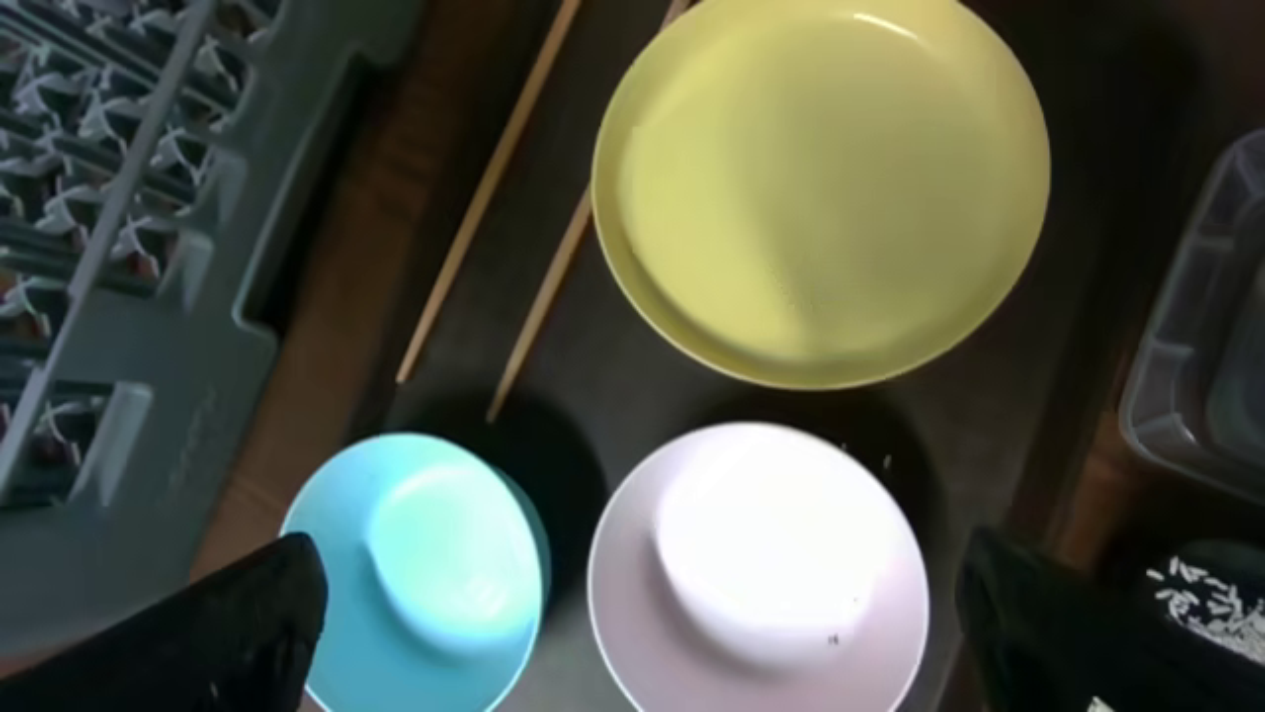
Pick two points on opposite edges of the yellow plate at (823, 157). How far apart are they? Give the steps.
Actual span ≈ 18.4 cm
Edge pixels: (593, 194), (1046, 194)
Apparent span = 1046 - 593 = 453 px
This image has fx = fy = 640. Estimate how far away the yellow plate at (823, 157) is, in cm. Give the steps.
Distance from the camera = focal length · actual span / apparent span = 640 · 18.4 / 453 = 26.0 cm
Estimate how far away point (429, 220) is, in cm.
32.5
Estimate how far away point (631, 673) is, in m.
0.23
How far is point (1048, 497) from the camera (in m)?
0.25
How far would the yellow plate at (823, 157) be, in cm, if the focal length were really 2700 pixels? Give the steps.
Distance from the camera = focal length · actual span / apparent span = 2700 · 18.4 / 453 = 109.7 cm
